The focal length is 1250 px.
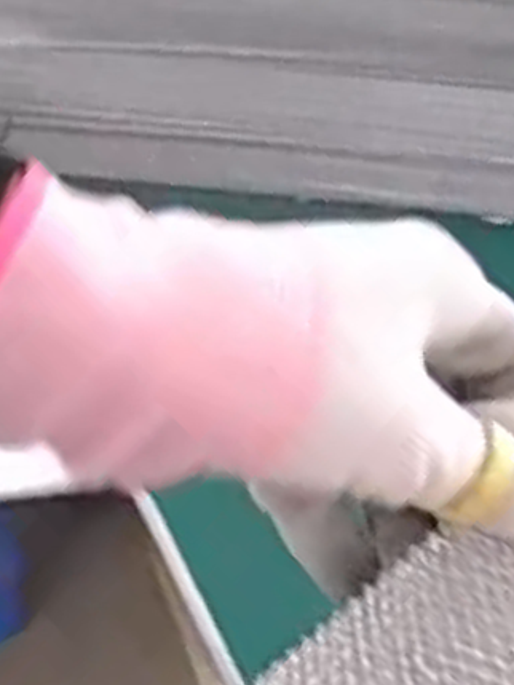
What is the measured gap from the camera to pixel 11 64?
60.5cm

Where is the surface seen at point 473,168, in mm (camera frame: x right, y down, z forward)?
(109, -88, 640)

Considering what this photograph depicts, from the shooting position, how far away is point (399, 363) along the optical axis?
27.2cm

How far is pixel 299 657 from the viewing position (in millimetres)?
310

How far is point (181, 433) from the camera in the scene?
0.814 ft

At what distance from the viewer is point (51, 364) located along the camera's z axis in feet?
0.772

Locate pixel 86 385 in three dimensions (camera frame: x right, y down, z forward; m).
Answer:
(-0.033, 0.008, 0.239)

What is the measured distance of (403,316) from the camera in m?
0.275

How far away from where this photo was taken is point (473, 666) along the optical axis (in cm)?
30.4

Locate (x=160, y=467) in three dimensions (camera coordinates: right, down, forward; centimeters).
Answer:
(-2.0, 2.6, 25.6)

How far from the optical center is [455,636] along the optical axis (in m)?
0.304

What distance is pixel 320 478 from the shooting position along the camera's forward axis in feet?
0.852

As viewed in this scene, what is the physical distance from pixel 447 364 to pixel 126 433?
0.286ft
